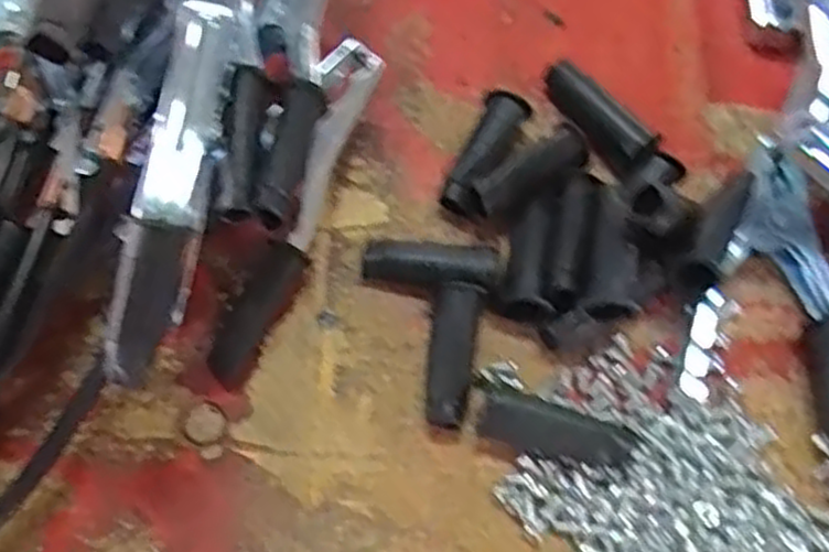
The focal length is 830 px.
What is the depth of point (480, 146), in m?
0.383
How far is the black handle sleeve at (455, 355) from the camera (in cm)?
35.9
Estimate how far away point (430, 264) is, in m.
0.362
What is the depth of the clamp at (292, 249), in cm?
36.8
